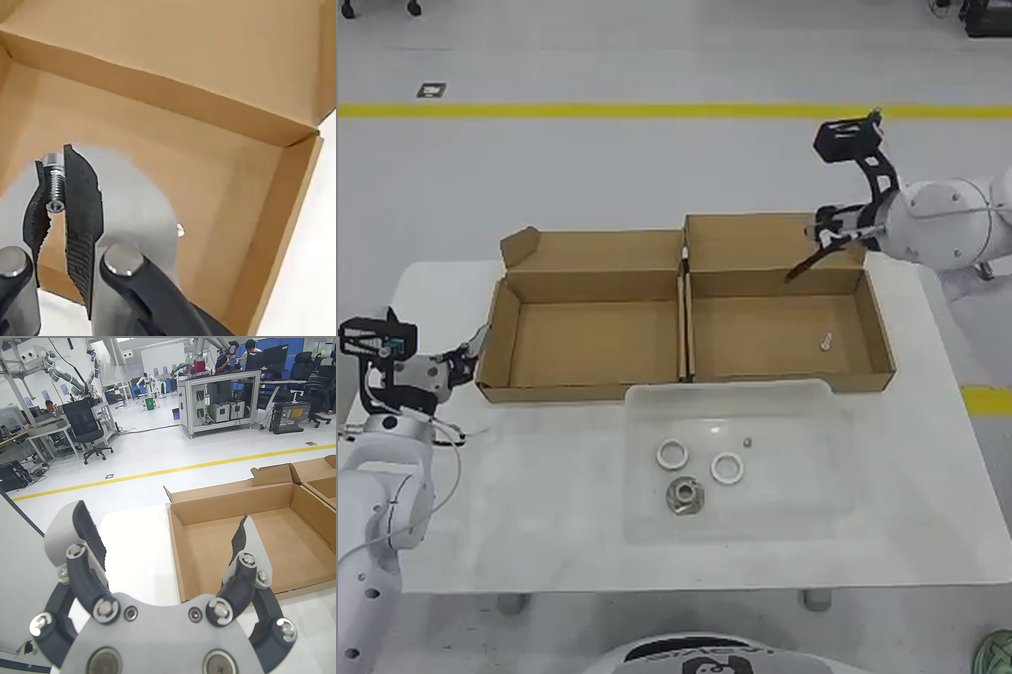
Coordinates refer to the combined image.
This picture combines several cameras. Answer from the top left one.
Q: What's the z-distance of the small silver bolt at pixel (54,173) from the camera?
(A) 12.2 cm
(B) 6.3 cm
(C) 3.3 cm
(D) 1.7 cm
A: (A)
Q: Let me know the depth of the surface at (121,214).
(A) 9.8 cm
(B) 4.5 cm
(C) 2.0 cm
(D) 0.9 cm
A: (A)
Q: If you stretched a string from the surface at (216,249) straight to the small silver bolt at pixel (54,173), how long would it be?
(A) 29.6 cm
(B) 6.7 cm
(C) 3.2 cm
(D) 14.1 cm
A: (A)
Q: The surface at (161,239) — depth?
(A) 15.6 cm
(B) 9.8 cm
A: (B)
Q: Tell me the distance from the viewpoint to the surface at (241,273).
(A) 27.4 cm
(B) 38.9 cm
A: (B)
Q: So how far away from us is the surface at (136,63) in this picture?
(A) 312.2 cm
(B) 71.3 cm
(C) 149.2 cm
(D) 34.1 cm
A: (D)
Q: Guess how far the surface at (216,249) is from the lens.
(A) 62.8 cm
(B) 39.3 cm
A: (B)
